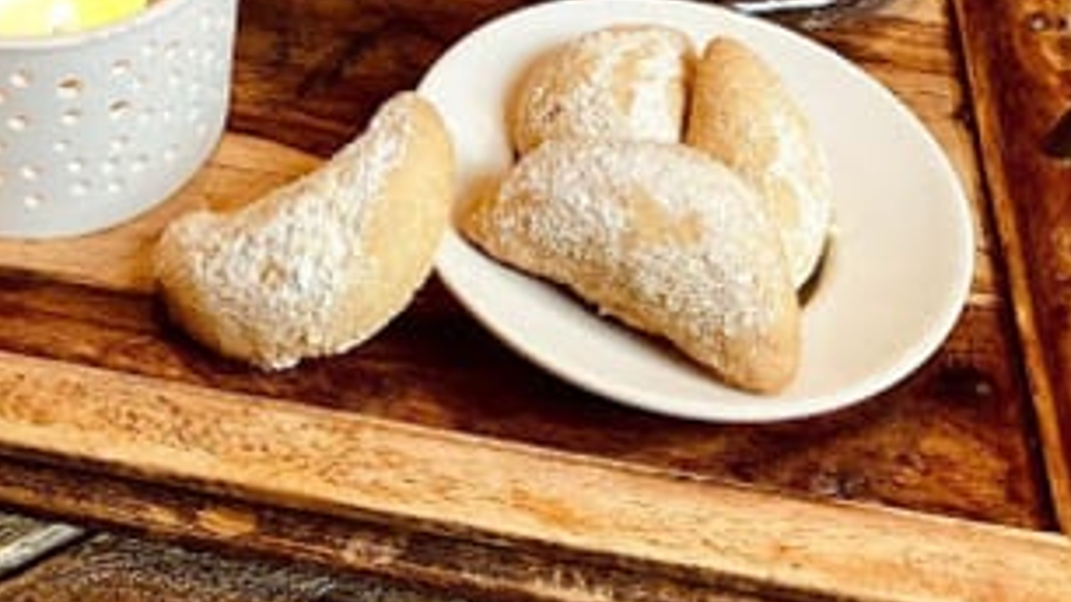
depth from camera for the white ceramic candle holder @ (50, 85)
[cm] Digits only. 58.5
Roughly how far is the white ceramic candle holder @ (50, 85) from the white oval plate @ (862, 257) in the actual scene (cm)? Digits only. 16.7
